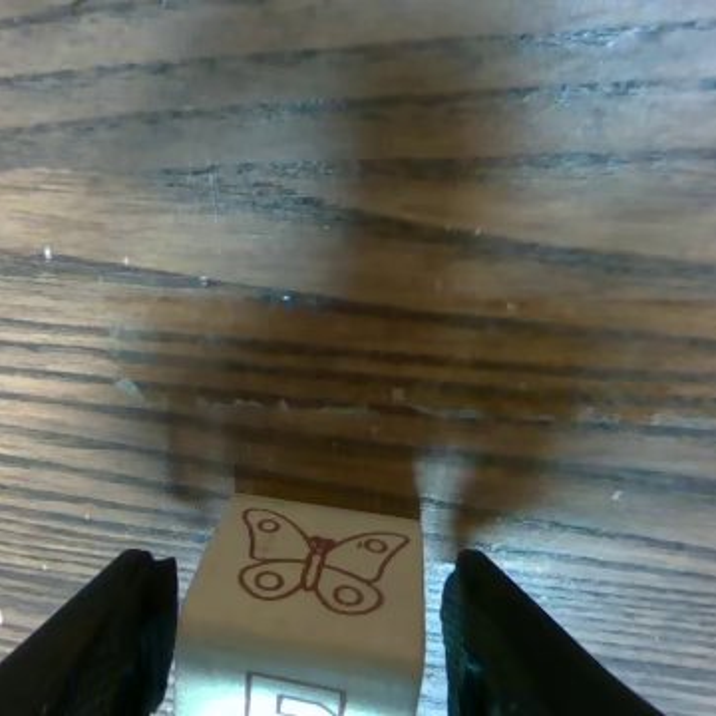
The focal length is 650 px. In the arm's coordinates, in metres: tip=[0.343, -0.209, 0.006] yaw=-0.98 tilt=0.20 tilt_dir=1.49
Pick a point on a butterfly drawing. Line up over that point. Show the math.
Butterfly drawing: pixel (305, 563)
Going straight down, the gripper lands at: (280, 588)
Error right in the image ≈ 0.004 m
Error up in the image ≈ 0.007 m
Image right, in the arm's axes = (cos(yaw), sin(yaw)) = (cos(-0.98), sin(-0.98)) = (0.557, -0.830)
Image up, in the arm's axes = (-sin(yaw), cos(yaw)) = (0.830, 0.557)
Move = error right * image right + error up * image up = 0.004 * (0.557, -0.830) + 0.007 * (0.830, 0.557) = (0.008, 0.001) m
New position = tip + move = (0.343, -0.209) + (0.008, 0.001) = (0.351, -0.208) m
Length of the move = sqrt(0.008^2 + 0.001^2) = 0.008 m
Lined up before moving (within 0.02 m)? 0.008 < 0.02, so yes
